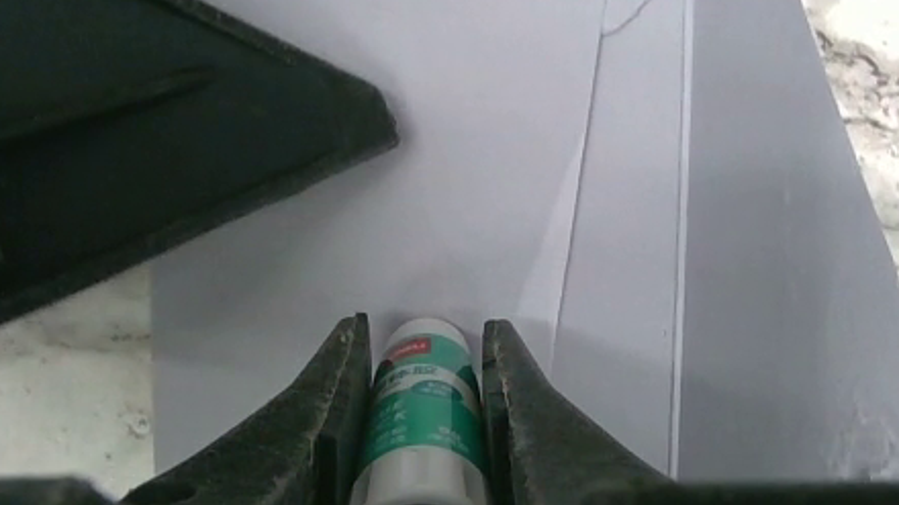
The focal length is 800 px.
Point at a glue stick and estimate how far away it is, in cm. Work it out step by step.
Pixel: (423, 446)
Edge pixels: (354, 480), (487, 480)
Size in the image = 487 - 354 = 133 px
Real size ≈ 1.7 cm
Distance = focal length × real size / size in the image = 800 × 1.7 / 133 = 10.2 cm
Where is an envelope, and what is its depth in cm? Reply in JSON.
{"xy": [485, 150], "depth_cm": 16.1}
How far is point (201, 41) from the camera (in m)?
0.133
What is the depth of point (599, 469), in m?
0.082
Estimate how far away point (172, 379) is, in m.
0.172
